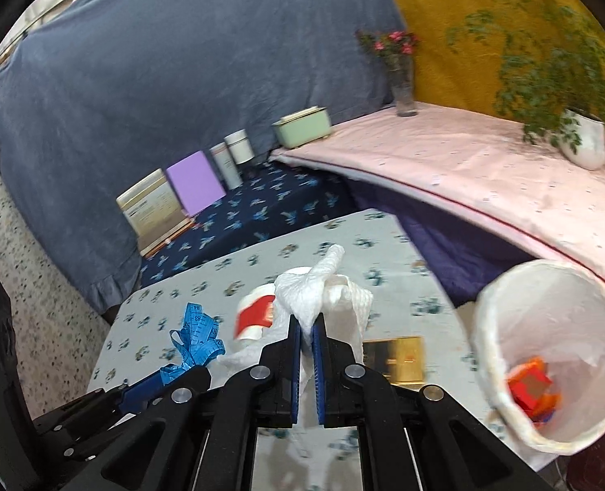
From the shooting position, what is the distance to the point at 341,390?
0.07 metres

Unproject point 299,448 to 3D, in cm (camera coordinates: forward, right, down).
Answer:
(18.4, -0.3, 19.2)

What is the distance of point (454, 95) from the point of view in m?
0.79

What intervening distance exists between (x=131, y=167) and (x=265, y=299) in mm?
830

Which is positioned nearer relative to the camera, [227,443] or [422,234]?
[227,443]

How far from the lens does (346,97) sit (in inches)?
38.62

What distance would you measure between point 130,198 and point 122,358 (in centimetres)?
62.9

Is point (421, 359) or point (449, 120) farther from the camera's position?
point (449, 120)

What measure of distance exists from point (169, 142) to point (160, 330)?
0.73 metres

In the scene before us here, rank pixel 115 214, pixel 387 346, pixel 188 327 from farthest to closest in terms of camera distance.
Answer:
pixel 115 214 > pixel 387 346 > pixel 188 327

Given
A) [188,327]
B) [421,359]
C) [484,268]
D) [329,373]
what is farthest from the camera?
[484,268]

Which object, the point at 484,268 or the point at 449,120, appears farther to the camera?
the point at 449,120

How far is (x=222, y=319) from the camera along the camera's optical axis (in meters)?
0.36

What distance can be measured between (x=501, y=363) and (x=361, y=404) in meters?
0.21

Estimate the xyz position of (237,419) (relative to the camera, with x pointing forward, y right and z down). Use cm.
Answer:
(5.1, -1.7, 4.3)

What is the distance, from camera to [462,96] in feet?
2.49

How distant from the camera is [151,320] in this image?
16.87 inches

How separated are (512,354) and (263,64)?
114.3cm

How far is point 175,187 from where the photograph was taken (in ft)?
2.83

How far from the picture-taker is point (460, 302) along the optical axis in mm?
638

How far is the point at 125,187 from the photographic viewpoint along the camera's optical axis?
2.515 feet

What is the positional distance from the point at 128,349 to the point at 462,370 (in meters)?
0.54

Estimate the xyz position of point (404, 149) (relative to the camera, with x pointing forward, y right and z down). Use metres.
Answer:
(0.585, 0.262, -0.253)
